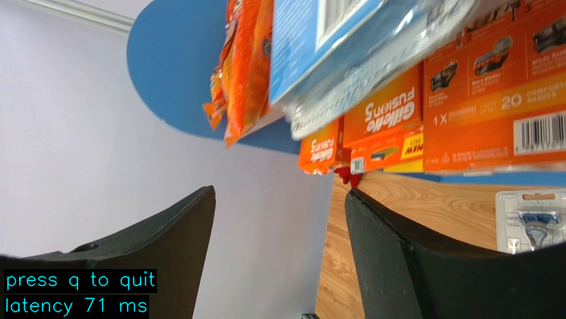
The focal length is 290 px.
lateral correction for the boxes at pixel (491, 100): right
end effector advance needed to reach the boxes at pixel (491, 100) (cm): 4.9
